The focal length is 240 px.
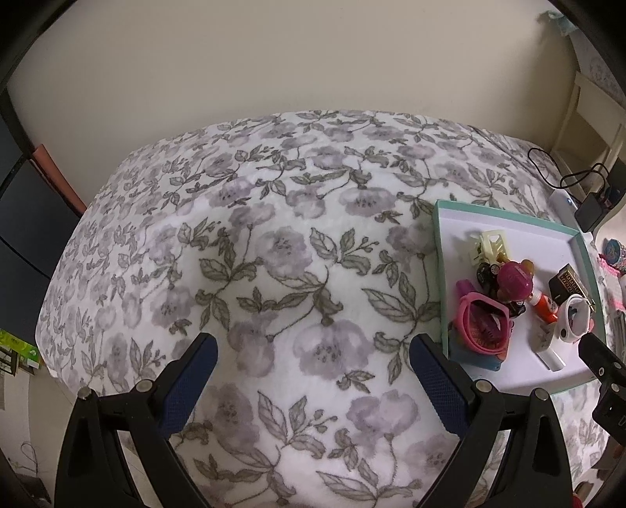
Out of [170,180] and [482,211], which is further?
[170,180]

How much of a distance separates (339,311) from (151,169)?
0.573 metres

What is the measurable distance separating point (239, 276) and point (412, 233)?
21.4 cm

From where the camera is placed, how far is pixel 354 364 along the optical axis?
21.1cm

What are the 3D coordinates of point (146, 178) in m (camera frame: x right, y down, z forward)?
(-0.397, -0.216, 0.448)

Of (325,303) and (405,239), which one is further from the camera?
(405,239)

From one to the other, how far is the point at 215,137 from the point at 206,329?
449 millimetres

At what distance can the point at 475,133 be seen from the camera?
1.204 ft

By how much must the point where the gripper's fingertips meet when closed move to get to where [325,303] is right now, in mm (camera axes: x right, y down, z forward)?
(14, 1, 115)

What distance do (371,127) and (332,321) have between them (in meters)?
0.372

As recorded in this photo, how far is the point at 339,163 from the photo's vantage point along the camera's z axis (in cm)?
33.8

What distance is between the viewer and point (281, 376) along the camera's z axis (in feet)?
0.703

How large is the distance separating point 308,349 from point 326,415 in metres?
0.067

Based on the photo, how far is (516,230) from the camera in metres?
0.246

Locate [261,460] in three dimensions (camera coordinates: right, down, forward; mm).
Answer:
(-49, 184, 173)

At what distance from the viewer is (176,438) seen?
0.609 ft

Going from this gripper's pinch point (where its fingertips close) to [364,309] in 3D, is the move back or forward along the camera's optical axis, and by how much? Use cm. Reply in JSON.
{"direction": "forward", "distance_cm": 10.7}

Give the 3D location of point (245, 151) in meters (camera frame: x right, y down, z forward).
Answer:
(-0.128, -0.227, 0.411)

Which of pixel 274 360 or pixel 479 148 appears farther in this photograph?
pixel 479 148

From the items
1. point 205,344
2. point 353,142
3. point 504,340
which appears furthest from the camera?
point 353,142

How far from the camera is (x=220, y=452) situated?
0.584 feet

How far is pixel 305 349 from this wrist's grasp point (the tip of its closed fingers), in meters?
0.105

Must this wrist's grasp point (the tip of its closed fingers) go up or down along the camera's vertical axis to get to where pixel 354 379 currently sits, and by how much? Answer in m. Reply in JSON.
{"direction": "down", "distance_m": 0.068}

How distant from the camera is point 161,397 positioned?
0.061 meters

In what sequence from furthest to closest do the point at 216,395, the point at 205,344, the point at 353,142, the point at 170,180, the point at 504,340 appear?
the point at 170,180 → the point at 353,142 → the point at 216,395 → the point at 504,340 → the point at 205,344

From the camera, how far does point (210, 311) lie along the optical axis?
0.259 m

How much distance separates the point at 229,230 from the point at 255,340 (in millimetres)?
157
